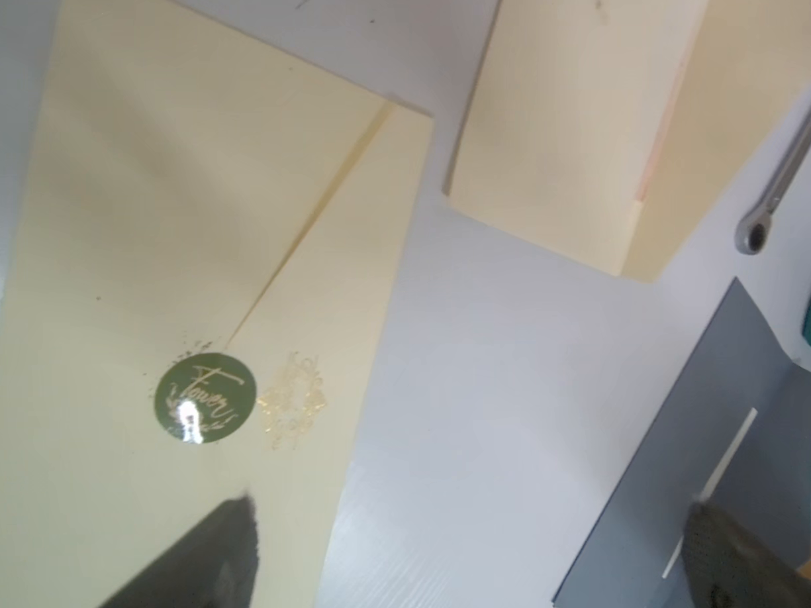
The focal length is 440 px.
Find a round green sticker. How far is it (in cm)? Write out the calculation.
Location: (205, 397)
Edge pixels: (173, 365), (236, 428)
Size in the image = √((236 − 173)² + (428 − 365)²) = 89 px
True size ≈ 3.0 cm
Distance from the camera = focal length × true size / size in the image = 440 × 3.0 / 89 = 14.8 cm
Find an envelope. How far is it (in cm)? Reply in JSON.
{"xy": [223, 173], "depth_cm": 14.6}
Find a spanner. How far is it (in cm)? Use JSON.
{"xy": [757, 223], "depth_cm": 27.6}
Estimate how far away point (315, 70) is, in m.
0.153
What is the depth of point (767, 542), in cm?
30.1
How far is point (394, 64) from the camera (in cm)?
16.4
